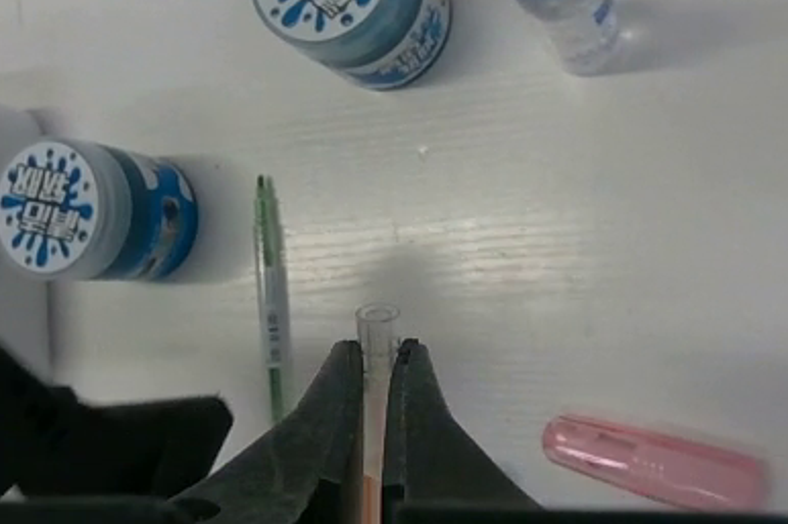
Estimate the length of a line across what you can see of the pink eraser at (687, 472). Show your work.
Actual size ~ 9.0 cm
Opposite edges: (541, 441), (770, 490)
Size in the image = sqrt((770 - 541)**2 + (490 - 441)**2) = 234 px
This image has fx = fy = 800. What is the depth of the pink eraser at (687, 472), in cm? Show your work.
Distance from the camera = focal length * actual size / size in the image = 800 * 9.0 / 234 = 30.8 cm
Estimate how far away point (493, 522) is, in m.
0.033
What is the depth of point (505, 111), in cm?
35.2
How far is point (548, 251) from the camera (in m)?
0.343
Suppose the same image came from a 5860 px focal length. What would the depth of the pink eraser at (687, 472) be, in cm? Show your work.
Distance from the camera = focal length * actual size / size in the image = 5860 * 9.0 / 234 = 225.4 cm
